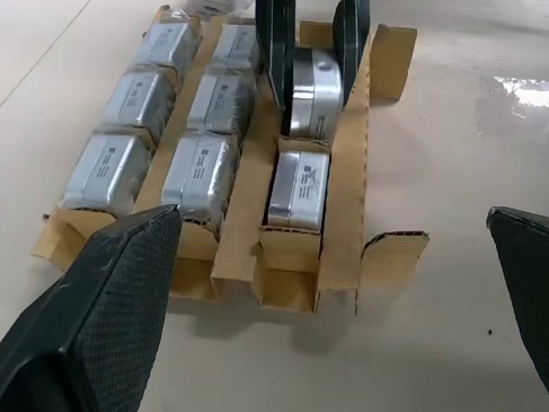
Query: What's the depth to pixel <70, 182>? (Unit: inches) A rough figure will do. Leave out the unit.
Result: 8
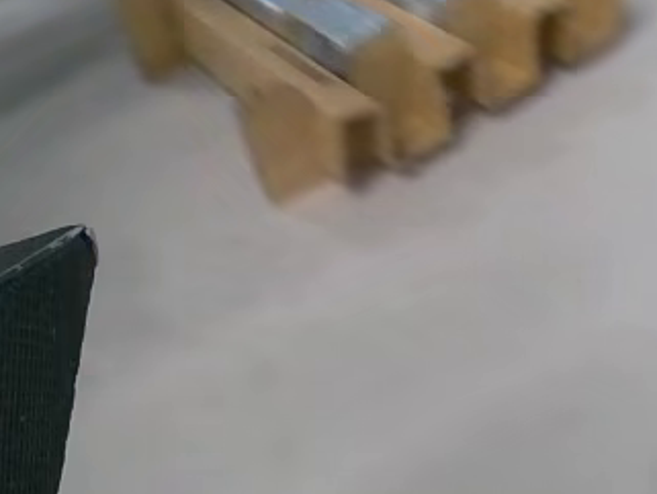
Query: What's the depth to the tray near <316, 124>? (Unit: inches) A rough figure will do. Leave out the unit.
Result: 12
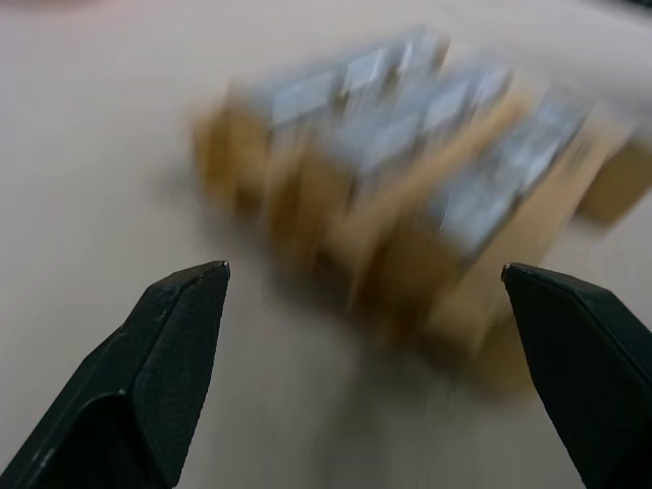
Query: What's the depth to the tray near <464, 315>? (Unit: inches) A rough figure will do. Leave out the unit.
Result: 5
